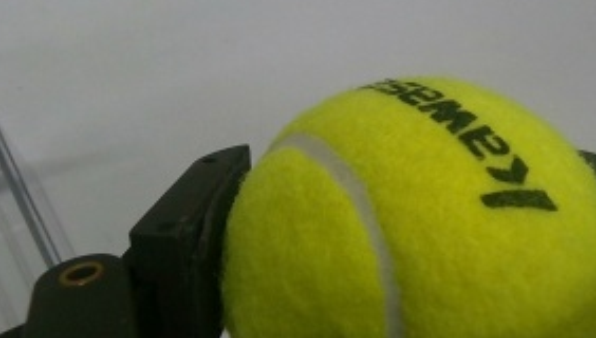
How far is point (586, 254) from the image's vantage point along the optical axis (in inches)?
2.31

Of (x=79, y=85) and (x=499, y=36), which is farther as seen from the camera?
(x=499, y=36)

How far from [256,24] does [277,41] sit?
0.052 feet

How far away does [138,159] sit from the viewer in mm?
224

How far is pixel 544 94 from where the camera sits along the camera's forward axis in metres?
0.29

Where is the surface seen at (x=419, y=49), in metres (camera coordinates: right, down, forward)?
(0.078, -0.077, 0.286)

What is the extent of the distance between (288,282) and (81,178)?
0.18 metres

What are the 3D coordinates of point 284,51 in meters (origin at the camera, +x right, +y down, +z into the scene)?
(-0.007, -0.067, 0.265)

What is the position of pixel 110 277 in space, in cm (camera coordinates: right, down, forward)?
(-2.7, 1.6, 7.1)

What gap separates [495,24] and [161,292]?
1.020 ft

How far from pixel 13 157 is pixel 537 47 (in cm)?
32.0

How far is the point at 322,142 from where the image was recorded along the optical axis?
68 millimetres

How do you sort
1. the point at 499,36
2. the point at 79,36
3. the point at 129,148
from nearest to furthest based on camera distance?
the point at 129,148
the point at 79,36
the point at 499,36

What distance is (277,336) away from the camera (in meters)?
0.07

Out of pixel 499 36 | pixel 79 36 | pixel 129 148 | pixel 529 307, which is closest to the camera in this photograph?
pixel 529 307

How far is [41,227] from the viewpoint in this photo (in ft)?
0.67

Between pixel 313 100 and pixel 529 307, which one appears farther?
pixel 313 100

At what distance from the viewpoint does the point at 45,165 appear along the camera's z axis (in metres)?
0.22

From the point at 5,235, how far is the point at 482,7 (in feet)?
1.02

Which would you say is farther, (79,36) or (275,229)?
(79,36)

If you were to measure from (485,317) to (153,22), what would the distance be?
24.7 cm

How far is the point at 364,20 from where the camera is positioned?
0.29m

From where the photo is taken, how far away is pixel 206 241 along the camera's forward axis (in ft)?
0.26
